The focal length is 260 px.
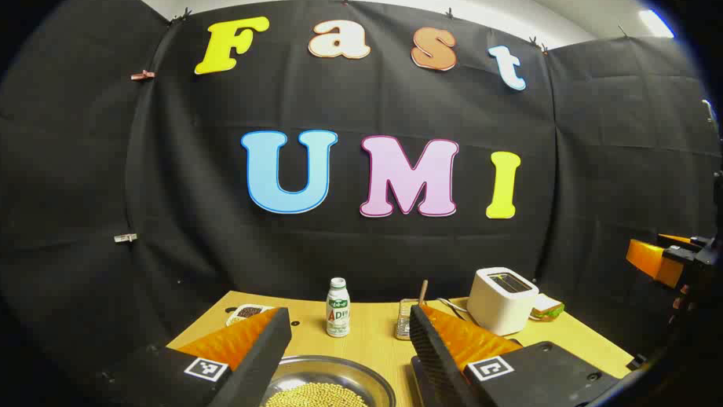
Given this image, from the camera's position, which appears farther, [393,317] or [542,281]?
[542,281]

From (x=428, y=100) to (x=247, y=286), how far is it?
101.8 cm

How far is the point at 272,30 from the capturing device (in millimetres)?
742

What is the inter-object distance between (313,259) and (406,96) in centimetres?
73.9

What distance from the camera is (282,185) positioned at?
0.788m

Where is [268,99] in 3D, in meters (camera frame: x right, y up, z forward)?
(-0.318, 0.409, 0.758)

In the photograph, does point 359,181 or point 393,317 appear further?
point 359,181

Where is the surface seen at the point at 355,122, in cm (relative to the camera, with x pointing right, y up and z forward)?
(-1.9, 31.5, 81.8)

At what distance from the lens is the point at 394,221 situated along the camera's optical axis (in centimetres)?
84.1

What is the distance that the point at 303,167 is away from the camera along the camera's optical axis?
795mm

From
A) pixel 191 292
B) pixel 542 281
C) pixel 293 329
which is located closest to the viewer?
pixel 293 329

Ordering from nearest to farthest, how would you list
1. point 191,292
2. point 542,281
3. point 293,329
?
point 293,329
point 191,292
point 542,281

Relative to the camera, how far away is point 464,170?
866mm

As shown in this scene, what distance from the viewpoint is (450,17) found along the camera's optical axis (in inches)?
34.14

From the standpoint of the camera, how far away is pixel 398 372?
17.83 inches

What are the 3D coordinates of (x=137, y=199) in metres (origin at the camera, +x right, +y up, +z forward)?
(-0.857, 0.004, 0.681)

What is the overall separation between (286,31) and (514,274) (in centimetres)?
128.3

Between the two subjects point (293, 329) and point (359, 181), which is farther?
point (359, 181)

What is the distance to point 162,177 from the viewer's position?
27.79 inches

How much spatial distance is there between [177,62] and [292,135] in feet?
2.243

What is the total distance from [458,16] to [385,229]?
1.271 meters

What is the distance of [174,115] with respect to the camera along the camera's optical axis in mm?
699

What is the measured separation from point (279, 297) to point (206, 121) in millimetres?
766
